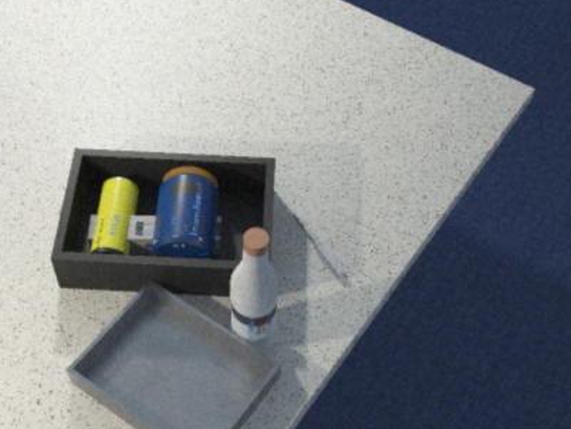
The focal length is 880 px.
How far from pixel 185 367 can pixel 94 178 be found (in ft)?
1.139

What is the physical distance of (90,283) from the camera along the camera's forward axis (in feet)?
4.022

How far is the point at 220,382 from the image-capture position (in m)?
1.159

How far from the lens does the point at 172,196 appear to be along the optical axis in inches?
48.71

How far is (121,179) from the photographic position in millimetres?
1292

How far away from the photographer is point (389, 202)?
1360 mm

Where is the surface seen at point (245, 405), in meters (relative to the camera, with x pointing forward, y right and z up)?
(1.104, -0.051, -0.243)

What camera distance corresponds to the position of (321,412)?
1891 mm

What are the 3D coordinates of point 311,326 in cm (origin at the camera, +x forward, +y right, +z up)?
(122.2, 3.7, -15.6)

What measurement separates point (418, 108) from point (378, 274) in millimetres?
344

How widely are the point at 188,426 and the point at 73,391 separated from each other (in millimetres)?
163

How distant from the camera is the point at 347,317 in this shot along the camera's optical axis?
4.044 ft

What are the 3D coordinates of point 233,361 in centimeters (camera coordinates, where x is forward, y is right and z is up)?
(117.9, -7.0, -20.0)

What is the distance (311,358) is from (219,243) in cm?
21.4

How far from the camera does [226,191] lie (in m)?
1.351

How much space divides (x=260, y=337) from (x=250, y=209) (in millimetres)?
247

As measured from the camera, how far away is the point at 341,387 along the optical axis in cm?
193.1
